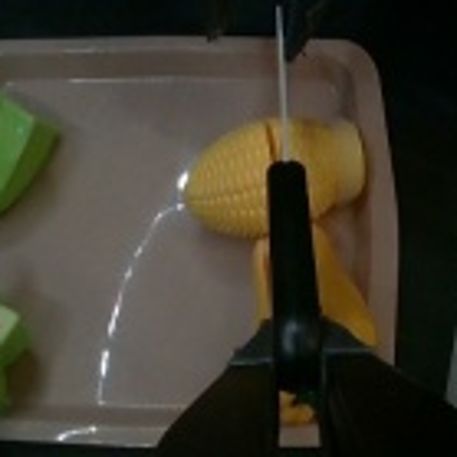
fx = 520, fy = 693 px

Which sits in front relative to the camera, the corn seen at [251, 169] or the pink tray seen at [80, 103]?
The corn.
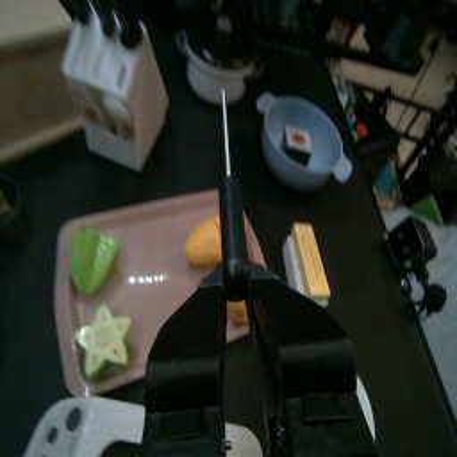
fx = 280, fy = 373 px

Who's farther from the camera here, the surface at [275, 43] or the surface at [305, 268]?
The surface at [275, 43].
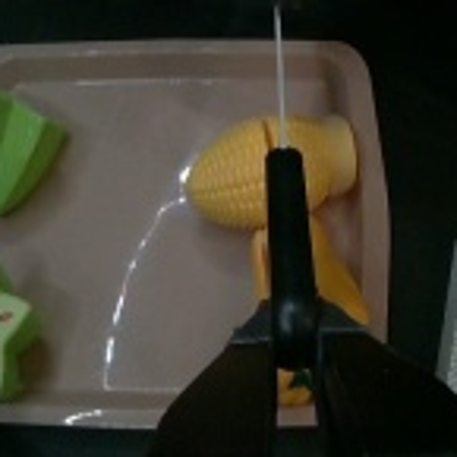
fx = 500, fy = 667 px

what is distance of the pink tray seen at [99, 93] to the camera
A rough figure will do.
Around 273 millimetres.
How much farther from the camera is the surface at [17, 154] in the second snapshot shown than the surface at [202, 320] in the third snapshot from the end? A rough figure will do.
106 millimetres.
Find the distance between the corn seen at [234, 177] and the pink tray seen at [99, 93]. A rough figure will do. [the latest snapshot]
Around 99 millimetres.
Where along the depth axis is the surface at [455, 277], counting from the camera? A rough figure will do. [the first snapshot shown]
Around 232 millimetres.
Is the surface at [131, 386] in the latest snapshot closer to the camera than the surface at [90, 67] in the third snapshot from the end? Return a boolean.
True
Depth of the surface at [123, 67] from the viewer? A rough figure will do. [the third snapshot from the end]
Around 269 millimetres.
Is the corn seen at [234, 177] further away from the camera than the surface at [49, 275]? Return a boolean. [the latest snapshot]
False
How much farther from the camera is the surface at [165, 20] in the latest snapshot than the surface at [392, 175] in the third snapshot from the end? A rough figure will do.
46 millimetres.
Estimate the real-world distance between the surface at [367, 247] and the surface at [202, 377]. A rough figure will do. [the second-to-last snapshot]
Around 388 millimetres.
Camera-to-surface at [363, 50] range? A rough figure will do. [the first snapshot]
Around 254 millimetres.
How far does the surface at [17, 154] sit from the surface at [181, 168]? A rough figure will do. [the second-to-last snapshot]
Around 201 millimetres.
